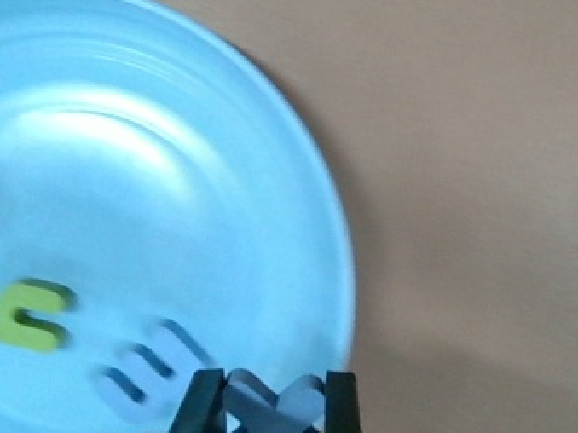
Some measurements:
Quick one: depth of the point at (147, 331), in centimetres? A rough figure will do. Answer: About 24 centimetres
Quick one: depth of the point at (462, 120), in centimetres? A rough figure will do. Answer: About 22 centimetres
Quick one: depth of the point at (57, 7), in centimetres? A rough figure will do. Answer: About 21 centimetres
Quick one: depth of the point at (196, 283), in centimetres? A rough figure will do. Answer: About 23 centimetres
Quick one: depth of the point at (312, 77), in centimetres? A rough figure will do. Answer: About 23 centimetres
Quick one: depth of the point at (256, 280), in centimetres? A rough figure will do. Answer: About 23 centimetres
